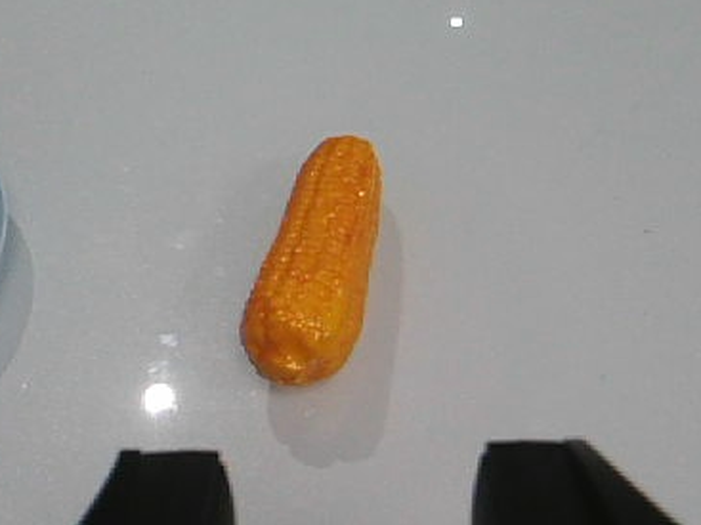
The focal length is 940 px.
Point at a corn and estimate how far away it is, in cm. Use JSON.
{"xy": [302, 325], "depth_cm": 36.0}
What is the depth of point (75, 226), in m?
0.449
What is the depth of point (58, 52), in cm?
53.3
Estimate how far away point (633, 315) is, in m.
0.405
